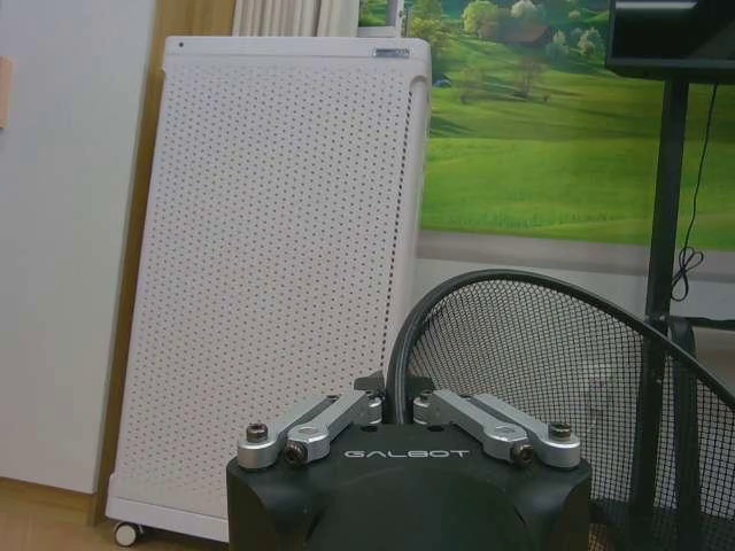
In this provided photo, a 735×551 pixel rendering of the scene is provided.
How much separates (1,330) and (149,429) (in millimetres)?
449

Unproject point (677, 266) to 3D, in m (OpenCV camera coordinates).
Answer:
(0.854, -0.039, 1.253)

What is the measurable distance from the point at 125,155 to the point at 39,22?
0.40 metres

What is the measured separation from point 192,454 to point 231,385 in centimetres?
16.3

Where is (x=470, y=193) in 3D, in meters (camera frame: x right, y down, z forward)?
(0.300, -0.262, 1.357)

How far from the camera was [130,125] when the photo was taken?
1.00m

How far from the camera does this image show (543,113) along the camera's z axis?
1333 millimetres

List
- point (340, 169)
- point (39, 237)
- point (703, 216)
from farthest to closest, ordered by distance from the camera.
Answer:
1. point (703, 216)
2. point (39, 237)
3. point (340, 169)

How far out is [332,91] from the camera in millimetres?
889

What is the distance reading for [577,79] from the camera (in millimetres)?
1322

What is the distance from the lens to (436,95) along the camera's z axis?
137.8 centimetres

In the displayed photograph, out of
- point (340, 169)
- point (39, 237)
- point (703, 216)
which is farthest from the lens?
point (703, 216)

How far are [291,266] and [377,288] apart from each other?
0.17m

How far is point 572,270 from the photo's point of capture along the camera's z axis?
129.8 centimetres

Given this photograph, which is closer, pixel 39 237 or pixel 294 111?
pixel 294 111

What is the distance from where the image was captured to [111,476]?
3.046 feet

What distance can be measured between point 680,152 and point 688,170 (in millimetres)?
161

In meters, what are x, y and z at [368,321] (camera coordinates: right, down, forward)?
(-0.004, 0.077, 0.855)

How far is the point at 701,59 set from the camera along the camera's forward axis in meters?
1.03

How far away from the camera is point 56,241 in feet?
3.33

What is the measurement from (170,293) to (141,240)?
0.17 meters

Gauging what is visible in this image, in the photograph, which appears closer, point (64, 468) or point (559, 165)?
point (64, 468)
